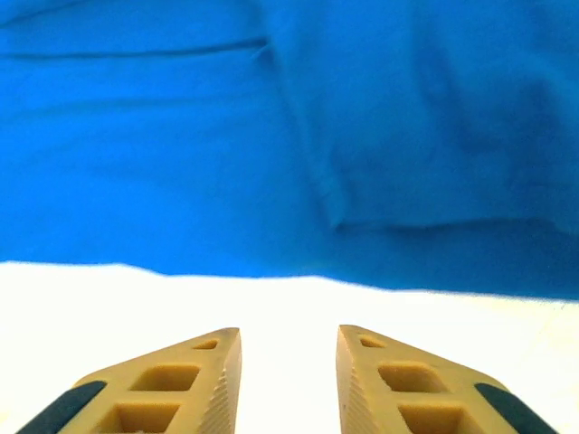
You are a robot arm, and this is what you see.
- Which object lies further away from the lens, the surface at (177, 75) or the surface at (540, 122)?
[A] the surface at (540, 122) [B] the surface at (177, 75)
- [B]
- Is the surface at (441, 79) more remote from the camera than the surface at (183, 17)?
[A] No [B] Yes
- [A]
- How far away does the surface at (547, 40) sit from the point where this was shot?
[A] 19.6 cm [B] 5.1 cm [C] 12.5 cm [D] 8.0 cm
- [C]
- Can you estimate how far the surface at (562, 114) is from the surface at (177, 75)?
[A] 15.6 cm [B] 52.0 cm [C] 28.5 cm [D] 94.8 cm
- [A]
